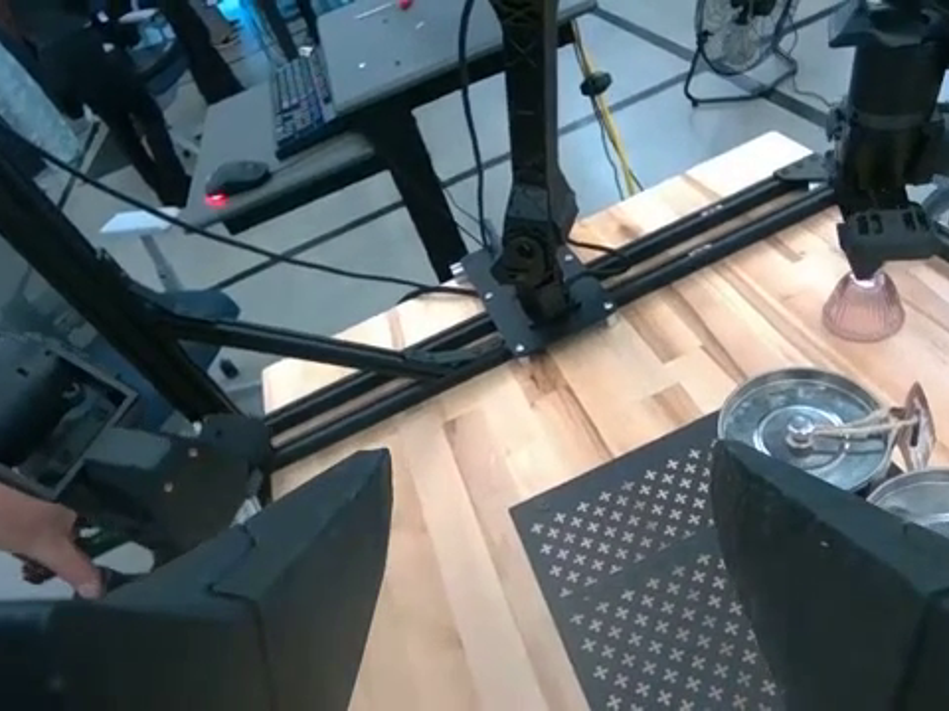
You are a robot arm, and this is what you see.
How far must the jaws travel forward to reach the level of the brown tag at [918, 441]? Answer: 163 millimetres
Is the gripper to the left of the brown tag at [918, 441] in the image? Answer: yep
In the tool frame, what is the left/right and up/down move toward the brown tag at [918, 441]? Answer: 182 millimetres to the right, 82 millimetres down
